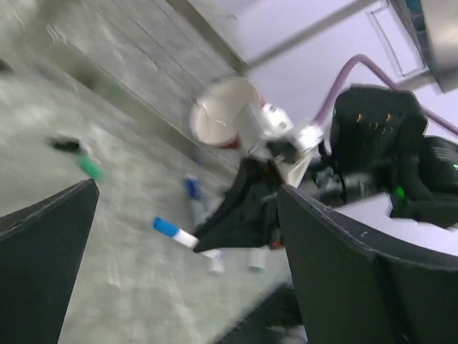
### How far forward is the blue cap at x=164, y=227, measured from the fingertips along where the gripper points?
5.7 centimetres

### Would a move to the left bring the gripper in line with the blue cap at x=164, y=227? (Y/N)
Y

